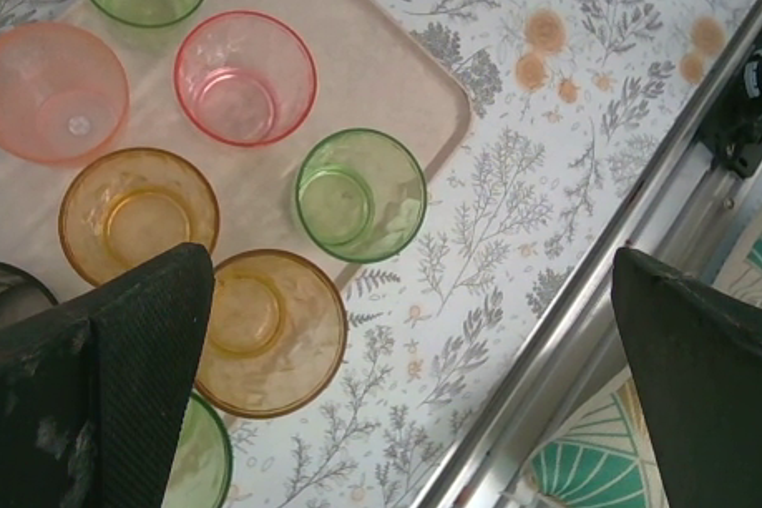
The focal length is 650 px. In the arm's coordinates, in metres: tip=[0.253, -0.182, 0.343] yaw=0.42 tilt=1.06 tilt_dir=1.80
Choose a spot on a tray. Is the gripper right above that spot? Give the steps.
Tray: pixel (379, 80)
Going straight down, the gripper lands at: (293, 271)
Offset right in the picture ≈ 0.079 m
Offset up in the picture ≈ 0.150 m
Picture right, in the arm's axes = (cos(yaw), sin(yaw)) = (cos(0.42), sin(0.42)) = (0.913, 0.408)
Picture up, in the arm's axes = (-sin(yaw), cos(yaw)) = (-0.408, 0.913)
Move = offset right × picture right + offset up × picture up = 0.079 × (0.913, 0.408) + 0.150 × (-0.408, 0.913) = (0.011, 0.169) m
New position = tip + move = (0.253, -0.182) + (0.011, 0.169) = (0.264, -0.013) m
Length of the move = √(0.011² + 0.169²) = 0.169 m
Lined up (within 0.02 m)? 0.169 ≥ 0.02, so no
